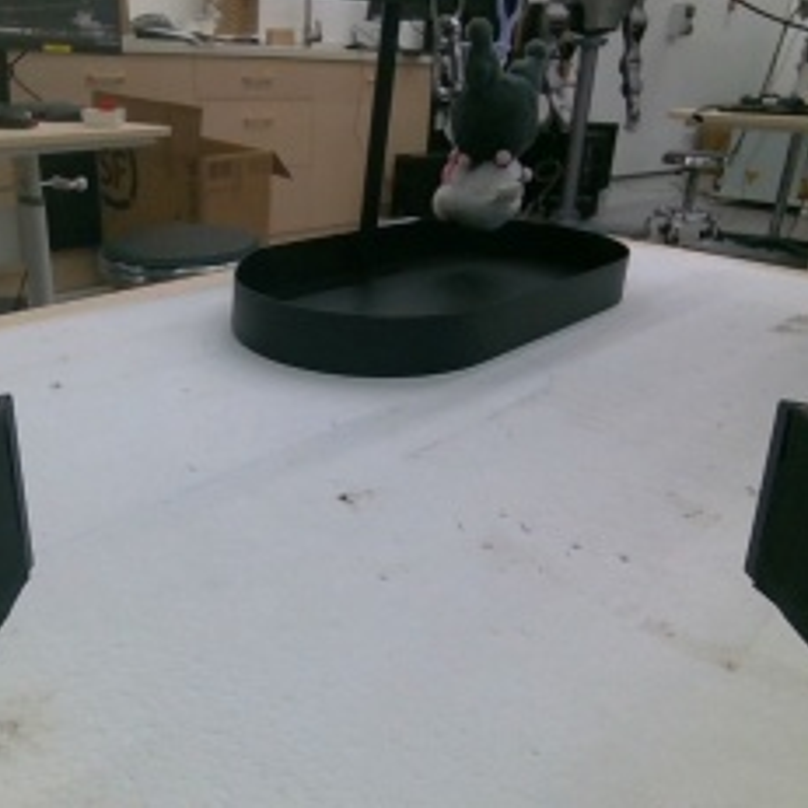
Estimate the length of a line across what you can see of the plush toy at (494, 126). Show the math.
Physical span ≈ 5.6 cm
Edge pixels: (454, 118), (536, 135)
Span in pixels = √((536 − 454)² + (135 − 118)²) = 84 px
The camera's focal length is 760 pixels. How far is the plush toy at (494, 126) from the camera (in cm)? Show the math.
Depth = focal length × physical span ÷ span in pixels = 760 × 5.6 ÷ 84 = 50.7 cm
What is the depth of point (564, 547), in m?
0.23
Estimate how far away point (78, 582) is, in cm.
21.5
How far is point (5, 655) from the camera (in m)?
0.19
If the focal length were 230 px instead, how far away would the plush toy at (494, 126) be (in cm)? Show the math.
Depth = focal length × physical span ÷ span in pixels = 230 × 5.6 ÷ 84 = 15.3 cm
